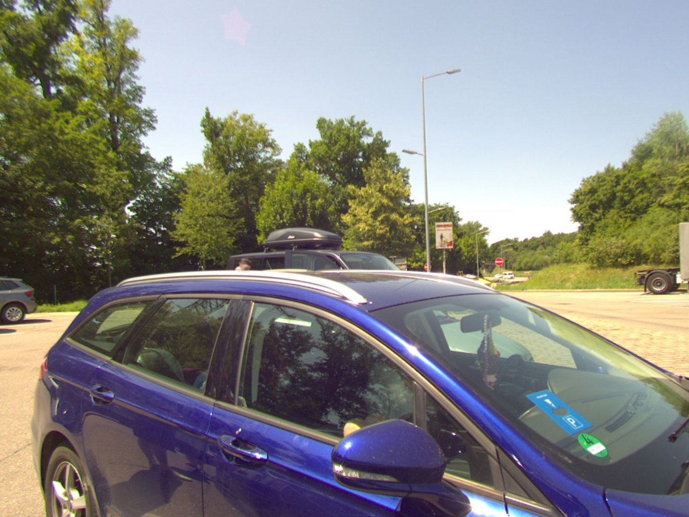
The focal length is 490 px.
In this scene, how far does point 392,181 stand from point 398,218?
2457mm

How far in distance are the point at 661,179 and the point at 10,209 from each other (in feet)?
177

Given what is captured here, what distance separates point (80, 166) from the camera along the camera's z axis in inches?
1128

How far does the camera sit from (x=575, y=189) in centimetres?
4930

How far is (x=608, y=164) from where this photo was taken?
4774 centimetres

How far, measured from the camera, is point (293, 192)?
35.0 meters

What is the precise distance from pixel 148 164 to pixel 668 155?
45.8 meters

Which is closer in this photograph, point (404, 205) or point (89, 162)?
point (404, 205)

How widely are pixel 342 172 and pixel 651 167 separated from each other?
39.0 meters

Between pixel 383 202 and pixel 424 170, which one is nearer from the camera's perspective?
pixel 383 202

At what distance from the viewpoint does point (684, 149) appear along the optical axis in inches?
1636

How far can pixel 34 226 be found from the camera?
82.0ft

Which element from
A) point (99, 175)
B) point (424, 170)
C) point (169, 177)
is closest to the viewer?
point (424, 170)

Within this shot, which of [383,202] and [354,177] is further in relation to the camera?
[354,177]

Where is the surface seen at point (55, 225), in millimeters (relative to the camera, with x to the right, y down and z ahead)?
(-14714, -1641, 25139)

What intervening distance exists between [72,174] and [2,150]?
508cm

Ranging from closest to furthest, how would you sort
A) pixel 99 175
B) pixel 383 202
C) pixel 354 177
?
pixel 383 202 < pixel 99 175 < pixel 354 177

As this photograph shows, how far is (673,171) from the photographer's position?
44415 mm

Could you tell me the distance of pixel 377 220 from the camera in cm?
2394

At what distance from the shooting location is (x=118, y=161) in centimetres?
3523

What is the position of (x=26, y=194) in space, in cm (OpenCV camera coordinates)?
(-1613, -317, 2509)

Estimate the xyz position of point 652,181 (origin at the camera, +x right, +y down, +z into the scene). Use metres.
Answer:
(29.61, -7.13, 46.50)

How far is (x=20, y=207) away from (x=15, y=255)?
2560mm
